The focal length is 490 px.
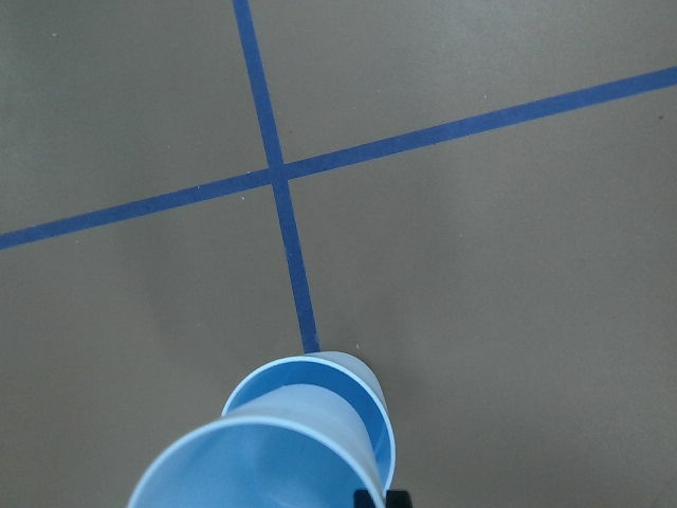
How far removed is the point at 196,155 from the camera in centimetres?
31.1

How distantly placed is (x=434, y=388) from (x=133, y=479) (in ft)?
0.645

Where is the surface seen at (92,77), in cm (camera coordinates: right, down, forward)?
(-16.3, -11.7, 32.6)

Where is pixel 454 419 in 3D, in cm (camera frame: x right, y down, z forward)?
(6.7, 9.4, 27.8)

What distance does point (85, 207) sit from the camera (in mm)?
323

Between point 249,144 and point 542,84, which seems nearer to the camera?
point 542,84

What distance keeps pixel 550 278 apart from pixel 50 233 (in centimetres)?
31.5

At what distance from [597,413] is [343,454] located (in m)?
0.164

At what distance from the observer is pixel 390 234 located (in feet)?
0.947

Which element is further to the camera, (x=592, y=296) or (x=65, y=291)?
(x=65, y=291)

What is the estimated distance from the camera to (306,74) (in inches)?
11.89

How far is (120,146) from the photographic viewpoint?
0.321 meters

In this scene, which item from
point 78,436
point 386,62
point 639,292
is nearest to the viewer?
point 639,292

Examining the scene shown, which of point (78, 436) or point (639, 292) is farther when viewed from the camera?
point (78, 436)

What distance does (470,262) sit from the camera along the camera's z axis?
11.04 inches

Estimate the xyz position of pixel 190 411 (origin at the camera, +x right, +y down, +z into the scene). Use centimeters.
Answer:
(-9.1, 9.8, 30.4)

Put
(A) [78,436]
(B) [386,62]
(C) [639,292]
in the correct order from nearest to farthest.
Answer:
1. (C) [639,292]
2. (B) [386,62]
3. (A) [78,436]

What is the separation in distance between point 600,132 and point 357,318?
0.172 metres

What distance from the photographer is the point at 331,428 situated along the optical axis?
0.638ft

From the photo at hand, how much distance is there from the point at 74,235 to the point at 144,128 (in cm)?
8.4

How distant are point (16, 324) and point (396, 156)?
0.273 metres

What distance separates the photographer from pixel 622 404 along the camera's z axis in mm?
264

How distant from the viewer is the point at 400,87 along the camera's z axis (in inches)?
11.48
